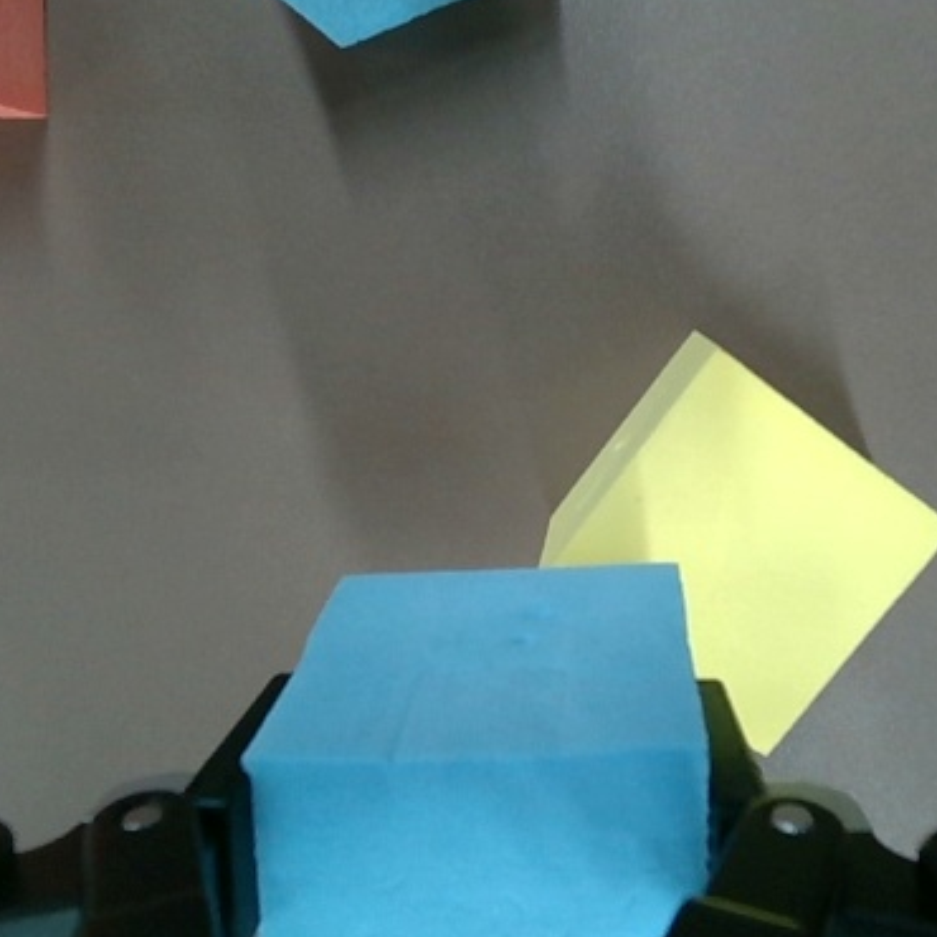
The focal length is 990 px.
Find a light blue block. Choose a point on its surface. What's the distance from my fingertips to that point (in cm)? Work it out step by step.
Where the fingertips would meet: at (496, 758), depth: about 16.4 cm
Light blue block: at (479, 758), depth: about 12.0 cm
Forward = object depth - fingertip depth = 12.0 - 16.4 = -4.4 cm
Right of the fingertips: about 0.1 cm
Down from the fingertips: about -1.7 cm
Total distance = sqrt(forward^2 + right^2 + down^2) = sqrt((-4.4)^2 + 0.1^2 + (-1.7)^2) = 4.7 cm
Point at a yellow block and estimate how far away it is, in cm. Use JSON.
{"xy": [793, 543], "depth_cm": 19.8}
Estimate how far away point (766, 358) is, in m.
0.25
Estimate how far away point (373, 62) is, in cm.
24.8
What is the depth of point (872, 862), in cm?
10.8
